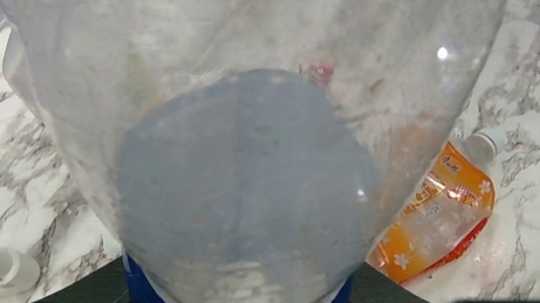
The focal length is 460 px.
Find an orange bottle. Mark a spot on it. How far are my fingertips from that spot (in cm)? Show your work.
Where the fingertips would meet: at (246, 223), depth ≈ 14.9 cm
Orange bottle: at (449, 211), depth ≈ 40.5 cm
Ahead = object depth - fingertip depth = 40.5 - 14.9 = 25.6 cm
Right of the fingertips ≈ 16.7 cm
Down from the fingertips ≈ 2.2 cm
Total distance = √(ahead² + right² + down²) = √(25.6² + 16.7² + 2.2²) = 30.6 cm
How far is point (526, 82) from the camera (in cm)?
50.2
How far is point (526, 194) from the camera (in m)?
0.450
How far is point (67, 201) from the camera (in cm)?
46.6
